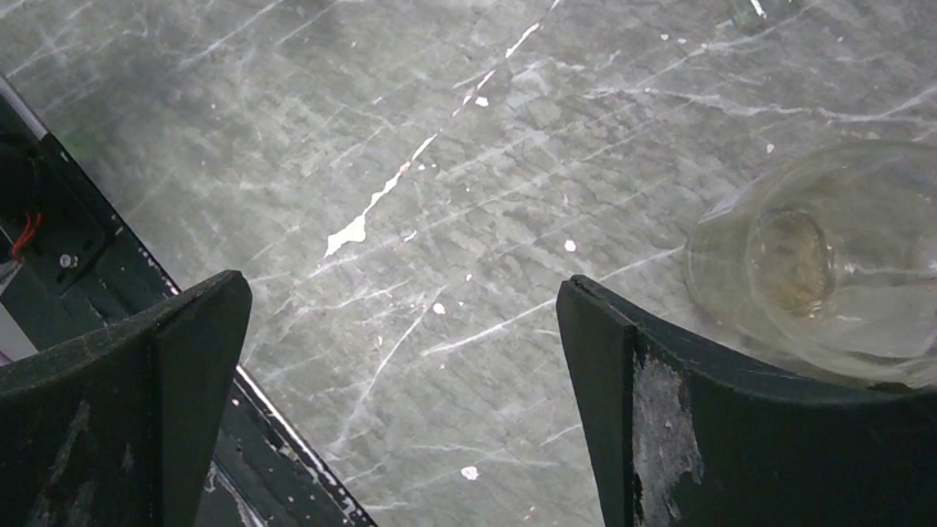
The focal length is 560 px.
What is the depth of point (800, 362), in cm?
31.9
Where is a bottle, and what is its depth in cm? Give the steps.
Location: (823, 250)
Opposite edges: (821, 150), (821, 368)
Span in the image = 368 − 150 = 218 px
Physical span ≈ 12.6 cm
Depth = focal length × physical span / span in the image = 560 × 12.6 / 218 = 32.4 cm
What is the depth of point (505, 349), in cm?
36.0
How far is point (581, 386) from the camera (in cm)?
12.9
